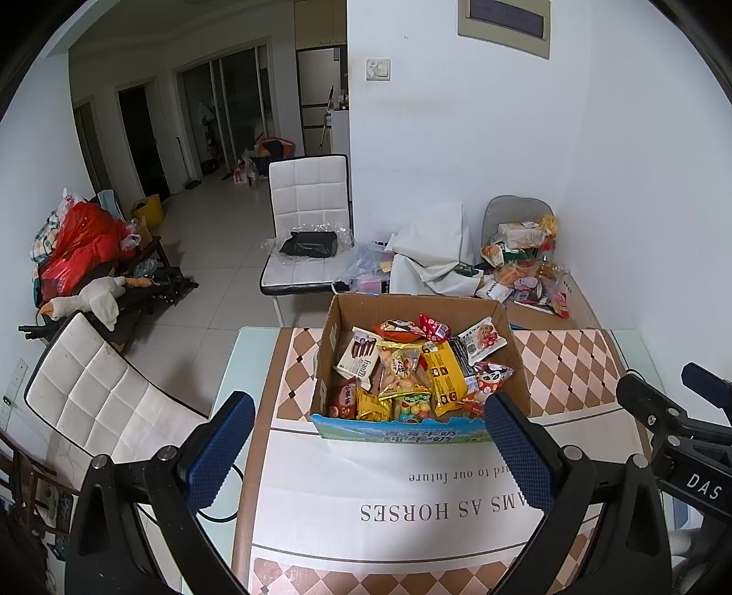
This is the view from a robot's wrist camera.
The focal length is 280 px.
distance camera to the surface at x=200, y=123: 3116 mm
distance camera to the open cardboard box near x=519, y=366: 403 mm
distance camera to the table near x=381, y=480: 381 mm
